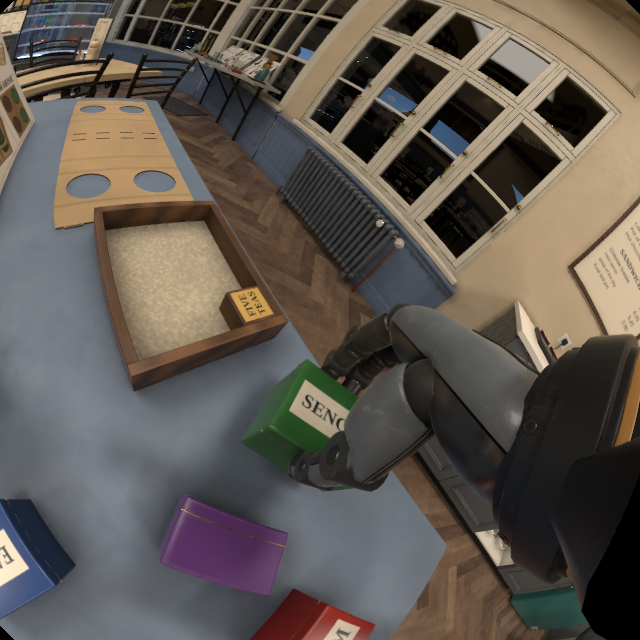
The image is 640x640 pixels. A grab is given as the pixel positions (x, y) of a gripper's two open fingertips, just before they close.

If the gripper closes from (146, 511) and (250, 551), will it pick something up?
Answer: No

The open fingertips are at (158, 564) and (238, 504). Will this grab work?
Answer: Yes

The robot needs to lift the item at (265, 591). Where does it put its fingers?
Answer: [[203, 583], [234, 501]]

